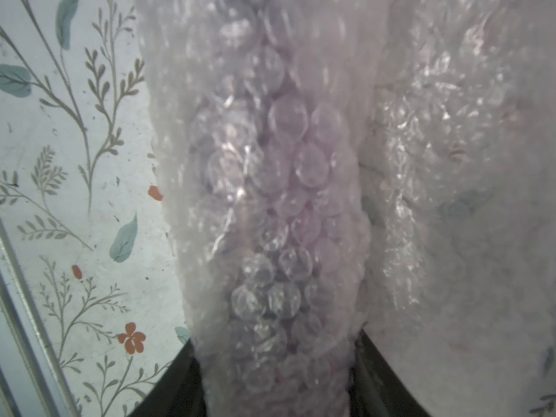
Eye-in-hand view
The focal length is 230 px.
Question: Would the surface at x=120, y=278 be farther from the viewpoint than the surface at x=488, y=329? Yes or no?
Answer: yes

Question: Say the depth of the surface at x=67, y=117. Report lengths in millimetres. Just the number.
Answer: 125

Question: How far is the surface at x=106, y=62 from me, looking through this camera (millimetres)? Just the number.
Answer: 117

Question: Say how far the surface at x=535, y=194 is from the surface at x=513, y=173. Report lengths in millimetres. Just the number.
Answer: 14

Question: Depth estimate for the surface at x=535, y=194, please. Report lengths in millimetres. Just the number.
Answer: 105

